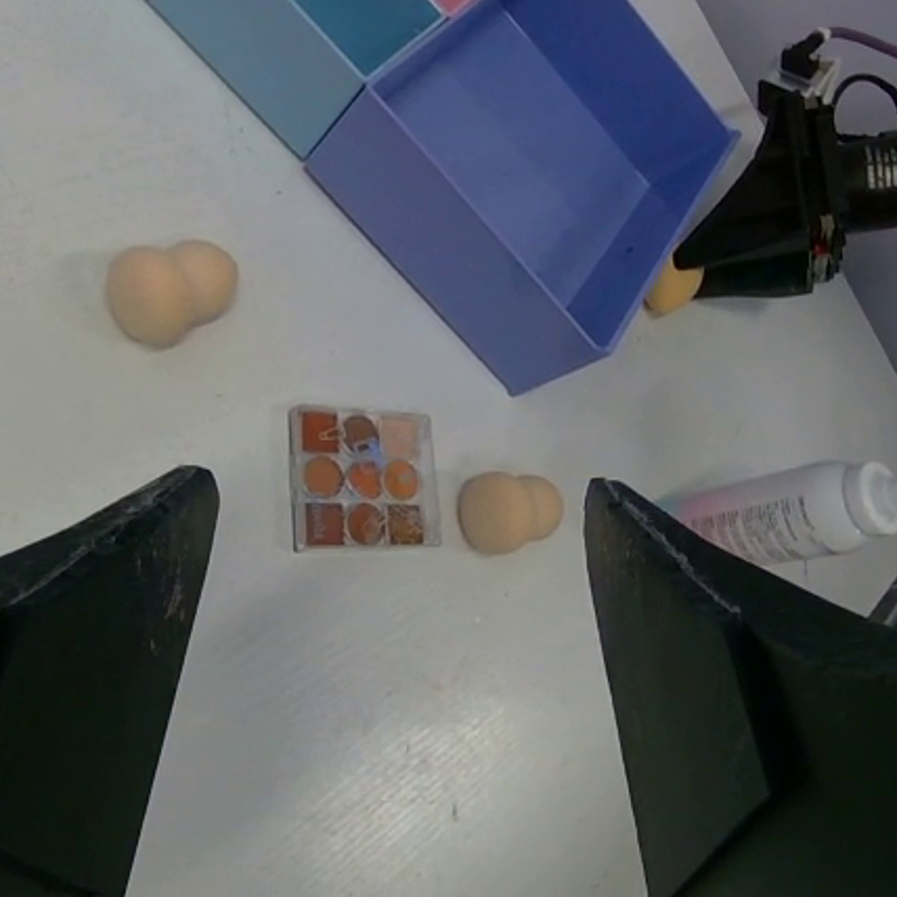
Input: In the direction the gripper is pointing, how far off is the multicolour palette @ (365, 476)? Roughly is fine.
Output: 0.13 meters
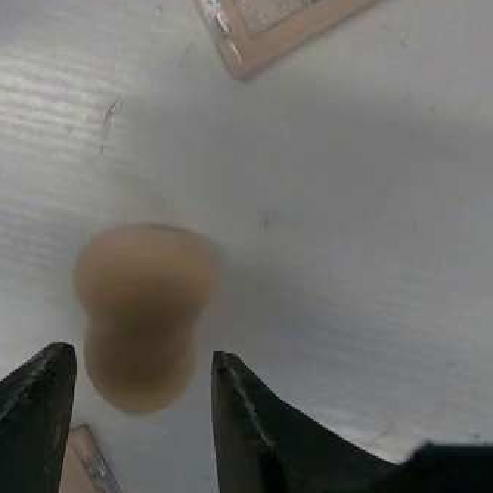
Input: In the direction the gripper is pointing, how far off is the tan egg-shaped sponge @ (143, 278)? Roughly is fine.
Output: 0.02 meters
